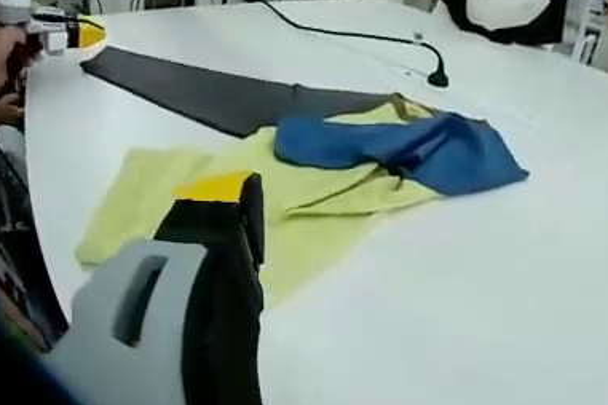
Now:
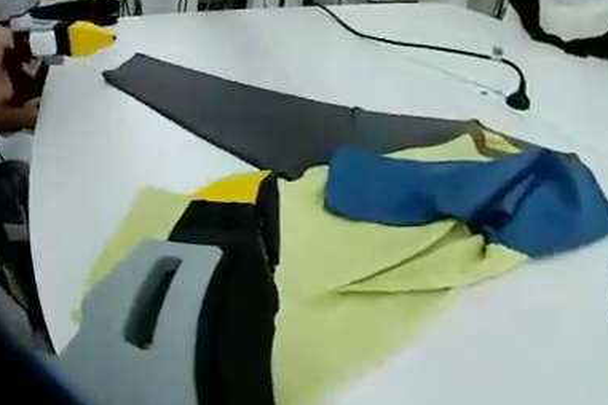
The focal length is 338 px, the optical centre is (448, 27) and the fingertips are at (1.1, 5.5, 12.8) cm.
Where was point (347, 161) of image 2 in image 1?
[290, 124]
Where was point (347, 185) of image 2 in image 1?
[291, 140]
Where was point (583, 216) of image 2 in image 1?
[488, 166]
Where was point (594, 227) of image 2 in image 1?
[499, 176]
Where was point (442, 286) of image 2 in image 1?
[367, 210]
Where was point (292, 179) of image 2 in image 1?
[247, 136]
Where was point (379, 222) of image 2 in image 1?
[317, 166]
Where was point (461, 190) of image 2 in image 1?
[382, 142]
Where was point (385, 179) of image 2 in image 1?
[321, 136]
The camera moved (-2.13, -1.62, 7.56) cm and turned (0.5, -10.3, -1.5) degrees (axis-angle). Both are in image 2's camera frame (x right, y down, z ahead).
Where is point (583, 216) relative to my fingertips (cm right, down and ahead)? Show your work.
Same point in image 1: (488, 166)
Lens distortion: too large to triangulate
Estimated depth ≈ 24.9 cm
Right of the camera ≈ 12.0 cm
Down from the camera ≈ 16.8 cm
From the fingertips = (right, down, depth) - fingertips = (12.0, 16.8, 24.9) - (1.1, 5.5, 12.8) = (10.9, 11.3, 12.1) cm
Between the fingers? no
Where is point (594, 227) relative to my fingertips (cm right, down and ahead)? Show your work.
Same point in image 1: (499, 176)
Lens distortion: too large to triangulate
Estimated depth ≈ 24.1 cm
Right of the camera ≈ 13.0 cm
Down from the camera ≈ 17.8 cm
From the fingertips = (right, down, depth) - fingertips = (13.0, 17.8, 24.1) - (1.1, 5.5, 12.8) = (11.9, 12.3, 11.3) cm
Between the fingers? no
